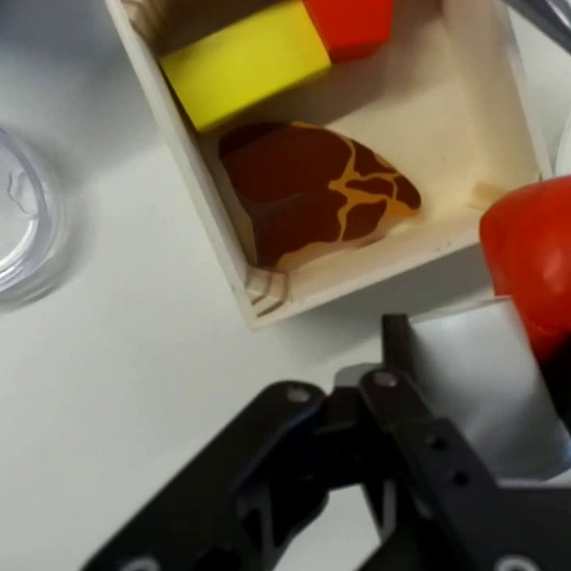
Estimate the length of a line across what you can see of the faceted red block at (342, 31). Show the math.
Physical span ~ 2.8 cm
Edges: (317, 31), (390, 31)
Span in the image = 390 - 317 = 73 px
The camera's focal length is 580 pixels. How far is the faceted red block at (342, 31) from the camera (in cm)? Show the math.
Depth = focal length * physical span / span in the image = 580 * 2.8 / 73 = 22.2 cm
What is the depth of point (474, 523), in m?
0.076
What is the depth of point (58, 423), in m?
0.277
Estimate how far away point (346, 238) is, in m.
0.267
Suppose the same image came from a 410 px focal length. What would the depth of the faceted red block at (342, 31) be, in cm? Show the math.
Depth = focal length * physical span / span in the image = 410 * 2.8 / 73 = 15.7 cm
